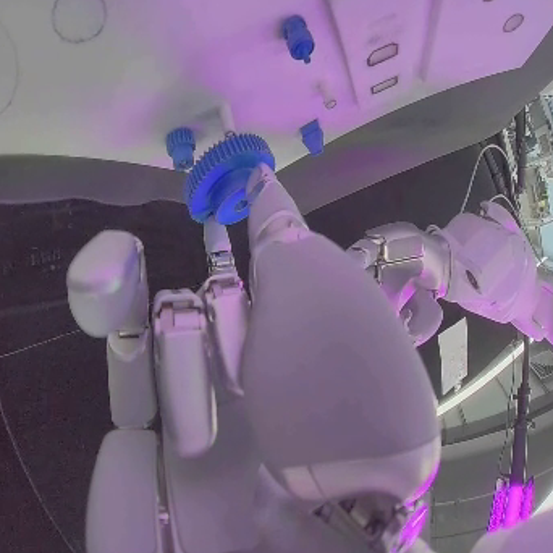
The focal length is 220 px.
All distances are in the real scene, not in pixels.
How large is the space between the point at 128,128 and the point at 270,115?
0.113 metres

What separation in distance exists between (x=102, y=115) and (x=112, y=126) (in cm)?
1.2

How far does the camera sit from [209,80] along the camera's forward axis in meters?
0.107

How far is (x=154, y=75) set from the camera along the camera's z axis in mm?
86

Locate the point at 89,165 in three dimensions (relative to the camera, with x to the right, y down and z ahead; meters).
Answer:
(-0.145, -0.067, 0.123)

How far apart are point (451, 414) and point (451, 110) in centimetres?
361.7

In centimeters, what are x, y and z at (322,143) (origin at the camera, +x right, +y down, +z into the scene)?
(4.6, -10.6, 19.8)

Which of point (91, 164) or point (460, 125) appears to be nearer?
point (91, 164)

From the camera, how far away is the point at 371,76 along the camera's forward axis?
0.439 feet

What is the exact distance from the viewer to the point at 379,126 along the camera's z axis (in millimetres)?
240

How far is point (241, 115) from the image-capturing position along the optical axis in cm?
15.3

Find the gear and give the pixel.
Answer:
(225, 178)

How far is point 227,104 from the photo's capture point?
13.4 cm

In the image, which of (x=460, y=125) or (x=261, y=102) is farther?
(x=460, y=125)

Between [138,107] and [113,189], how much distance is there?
0.329 feet

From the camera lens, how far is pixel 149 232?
2.164 ft

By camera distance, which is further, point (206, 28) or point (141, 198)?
point (141, 198)

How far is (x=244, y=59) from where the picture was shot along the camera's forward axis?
0.102 m
